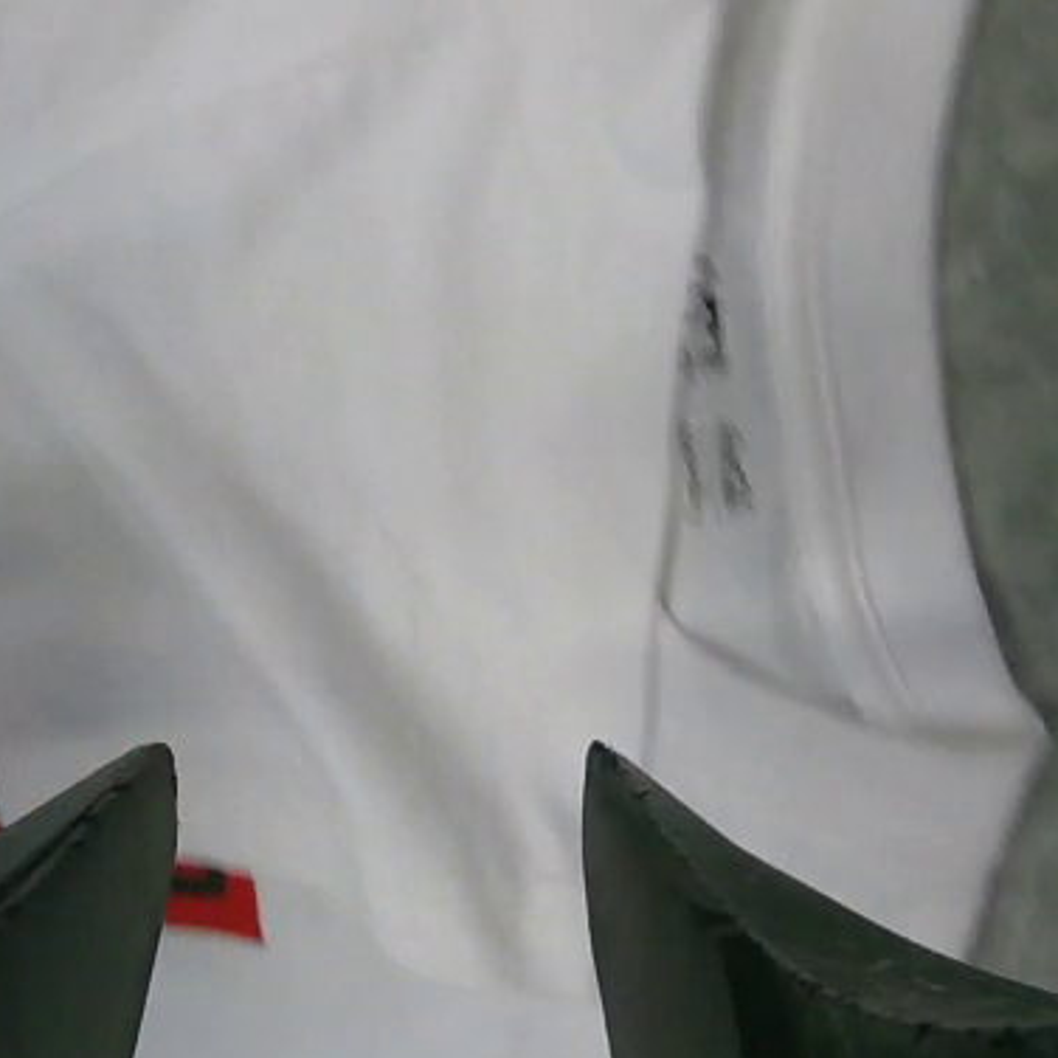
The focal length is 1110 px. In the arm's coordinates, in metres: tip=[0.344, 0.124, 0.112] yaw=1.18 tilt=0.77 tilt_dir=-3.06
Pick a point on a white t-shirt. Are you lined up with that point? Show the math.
White t-shirt: pixel (237, 313)
Spot straight below the gripper: (584, 637)
Offset right in the picture ≈ -0.085 m
Offset up in the picture ≈ 0.069 m
Picture right, in the arm's axes = (cos(yaw), sin(yaw)) = (cos(1.18), sin(1.18)) = (0.381, 0.925)
Picture up, in the arm's axes = (-sin(yaw), cos(yaw)) = (-0.925, 0.381)
Move = offset right × picture right + offset up × picture up = -0.085 × (0.381, 0.925) + 0.069 × (-0.925, 0.381) = (-0.096, -0.052) m
New position = tip + move = (0.344, 0.124) + (-0.096, -0.052) = (0.248, 0.072) m
Distance to move = √((-0.096)² + (-0.052)²) = 0.109 m
Lined up (within 0.02 m)? 0.109 ≥ 0.02, so no
